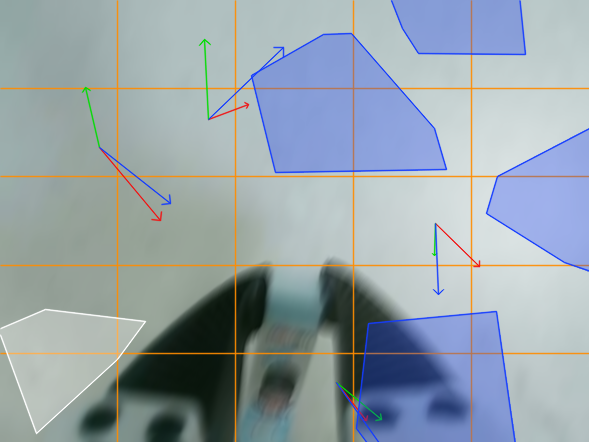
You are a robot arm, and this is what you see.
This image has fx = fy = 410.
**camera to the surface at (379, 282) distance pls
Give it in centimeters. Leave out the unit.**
18.0

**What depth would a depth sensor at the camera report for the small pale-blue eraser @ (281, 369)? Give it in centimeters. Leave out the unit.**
13.0

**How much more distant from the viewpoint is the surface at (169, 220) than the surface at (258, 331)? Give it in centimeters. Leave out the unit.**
6.5

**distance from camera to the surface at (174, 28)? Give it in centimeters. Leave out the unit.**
16.8

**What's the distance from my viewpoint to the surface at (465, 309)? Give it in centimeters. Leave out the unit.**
17.8

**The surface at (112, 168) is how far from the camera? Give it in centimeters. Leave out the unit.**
18.5

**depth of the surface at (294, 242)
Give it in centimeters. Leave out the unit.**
18.1

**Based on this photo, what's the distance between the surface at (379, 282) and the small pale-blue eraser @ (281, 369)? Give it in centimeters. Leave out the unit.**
6.7

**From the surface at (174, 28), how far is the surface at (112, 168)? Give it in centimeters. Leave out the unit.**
6.5

